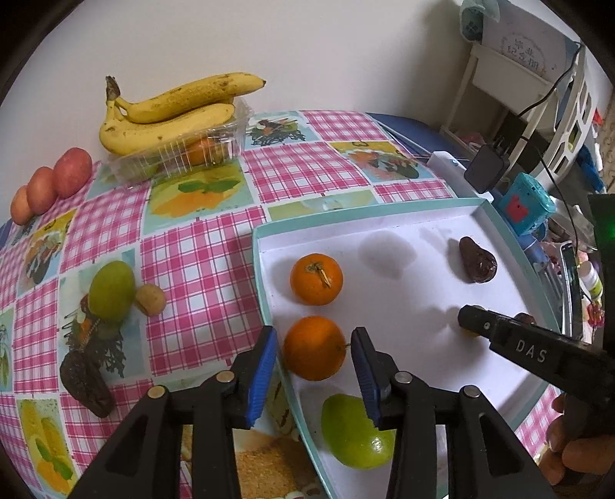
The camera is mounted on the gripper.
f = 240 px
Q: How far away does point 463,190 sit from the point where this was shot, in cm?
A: It's 26.8 centimeters away.
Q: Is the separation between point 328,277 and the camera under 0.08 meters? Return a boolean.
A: false
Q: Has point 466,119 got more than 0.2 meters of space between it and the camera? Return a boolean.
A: true
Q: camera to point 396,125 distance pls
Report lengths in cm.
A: 38.7 centimeters from the camera.
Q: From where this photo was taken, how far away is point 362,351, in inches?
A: 3.6 inches, roughly.
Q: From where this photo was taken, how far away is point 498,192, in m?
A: Roughly 0.329 meters.
